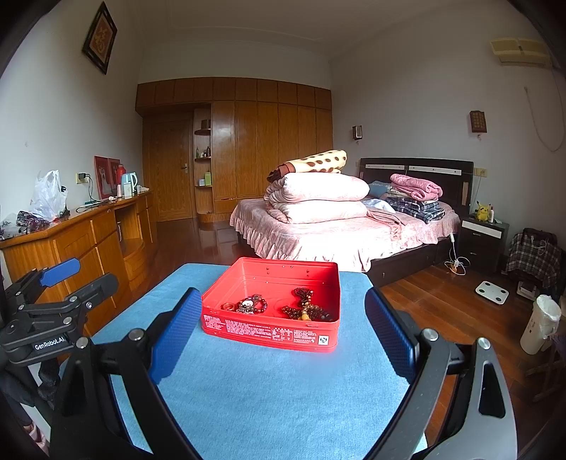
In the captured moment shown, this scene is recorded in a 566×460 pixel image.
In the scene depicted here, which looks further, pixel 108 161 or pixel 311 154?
pixel 311 154

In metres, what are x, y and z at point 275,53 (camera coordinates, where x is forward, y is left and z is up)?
(3.085, 0.156, 3.390)

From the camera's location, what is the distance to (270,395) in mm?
240

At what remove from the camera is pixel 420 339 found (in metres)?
0.066

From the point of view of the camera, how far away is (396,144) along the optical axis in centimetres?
259.8

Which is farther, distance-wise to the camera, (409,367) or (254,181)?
(254,181)

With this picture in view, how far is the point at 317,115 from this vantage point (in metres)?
3.710

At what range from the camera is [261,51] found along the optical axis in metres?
2.994

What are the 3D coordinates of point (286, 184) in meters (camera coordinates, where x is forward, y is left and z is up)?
(1.278, -0.012, 0.285)

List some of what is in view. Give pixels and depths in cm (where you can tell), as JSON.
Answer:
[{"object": "nightstand", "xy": [483, 241]}, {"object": "white scale", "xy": [492, 292]}, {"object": "charm", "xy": [251, 305], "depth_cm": 43.9}, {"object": "white bin", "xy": [539, 329]}, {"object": "small ring", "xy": [227, 306]}, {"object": "open red tin box", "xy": [272, 331], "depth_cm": 32.7}]

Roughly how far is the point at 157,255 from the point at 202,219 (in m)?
1.553

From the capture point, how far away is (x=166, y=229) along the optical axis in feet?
10.594

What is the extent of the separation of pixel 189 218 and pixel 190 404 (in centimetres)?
404.8

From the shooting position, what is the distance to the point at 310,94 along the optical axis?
3.552m

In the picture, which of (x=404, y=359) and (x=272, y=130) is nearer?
(x=404, y=359)

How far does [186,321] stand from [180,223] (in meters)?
3.975

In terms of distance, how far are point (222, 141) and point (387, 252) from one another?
3.049m

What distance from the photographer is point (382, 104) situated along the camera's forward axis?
263.7cm
